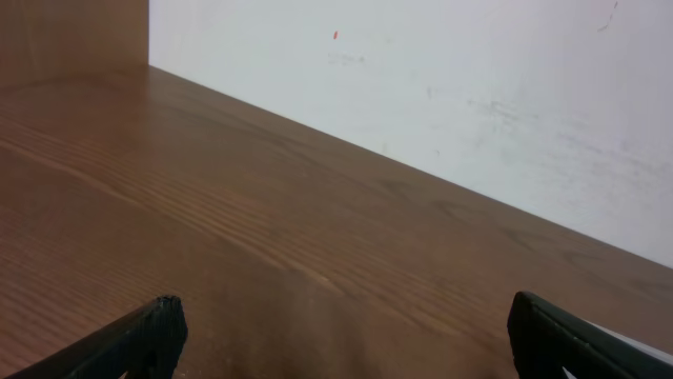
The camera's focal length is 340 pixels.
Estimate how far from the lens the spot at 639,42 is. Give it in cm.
That's 45.8cm.

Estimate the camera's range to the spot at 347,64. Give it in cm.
Close to 57.7cm.

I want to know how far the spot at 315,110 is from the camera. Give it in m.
Around 0.629m.

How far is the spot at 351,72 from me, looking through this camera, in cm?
Approximately 58.0cm.

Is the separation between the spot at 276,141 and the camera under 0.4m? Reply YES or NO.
NO.

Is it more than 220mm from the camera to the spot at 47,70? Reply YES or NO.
YES.

